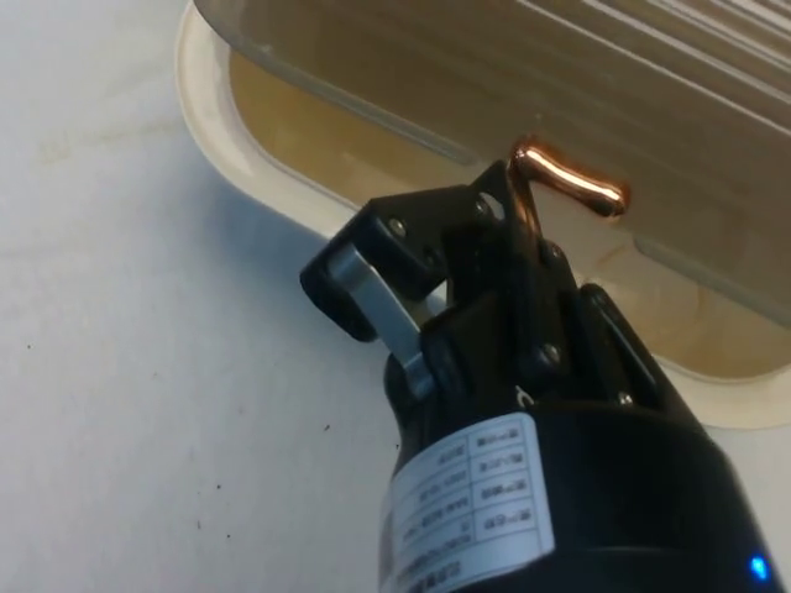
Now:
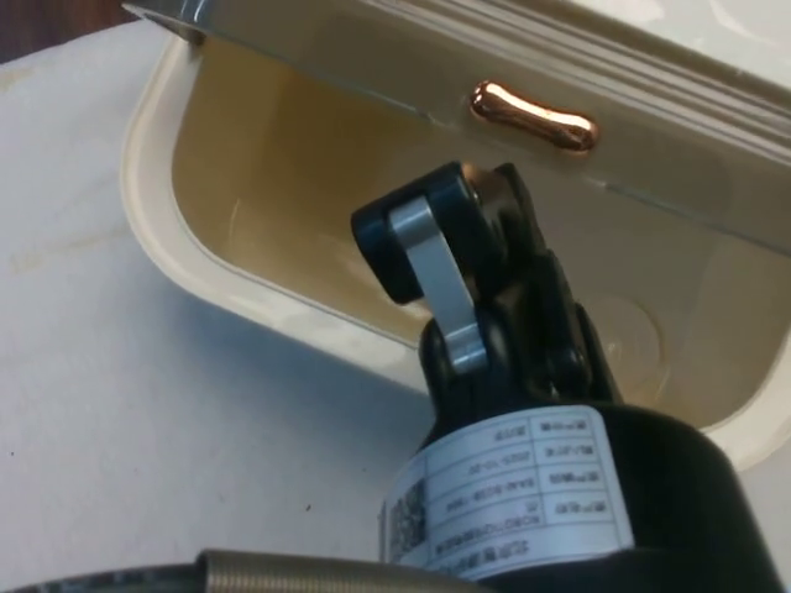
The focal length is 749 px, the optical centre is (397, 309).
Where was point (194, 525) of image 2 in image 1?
[210, 434]
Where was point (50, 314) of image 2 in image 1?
[76, 207]
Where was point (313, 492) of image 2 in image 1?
[333, 412]
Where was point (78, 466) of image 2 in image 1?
[96, 364]
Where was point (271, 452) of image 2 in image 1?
[293, 369]
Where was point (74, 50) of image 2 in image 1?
out of view
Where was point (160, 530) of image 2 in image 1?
[175, 436]
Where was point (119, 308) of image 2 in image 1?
[148, 207]
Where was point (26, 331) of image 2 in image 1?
[51, 223]
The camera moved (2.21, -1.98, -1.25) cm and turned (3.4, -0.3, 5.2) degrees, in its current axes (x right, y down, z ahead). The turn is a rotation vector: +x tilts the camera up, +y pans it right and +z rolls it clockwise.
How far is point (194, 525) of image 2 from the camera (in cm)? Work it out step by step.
In image 1: (210, 434)
Lens distortion: small
Without the rotation = (210, 434) rotated by (-3.4, 0.3, -5.2) degrees = (226, 496)
Parallax in x = 226 - 194 = 32 px
Pixels from centre = 226 - 397 = -171 px
Depth = (focal length * move right - pixels from centre * move ahead) / parallax = (749 * 2.21 - (-171) * (-1.25)) / 32 = (1655.29 - 213.75) / 32 = 1441.54 / 32 = 45.0 cm
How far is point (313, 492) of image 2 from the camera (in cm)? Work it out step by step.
In image 1: (333, 412)
Lens distortion: small
Without the rotation = (333, 412) rotated by (-3.4, 0.3, -5.2) degrees = (348, 463)
Parallax in x = 348 - 313 = 35 px
Pixels from centre = 348 - 397 = -49 px
Depth = (focal length * move right - pixels from centre * move ahead) / parallax = (749 * 2.21 - (-49) * (-1.25)) / 35 = (1655.29 - 61.25) / 35 = 1594.04 / 35 = 45.5 cm
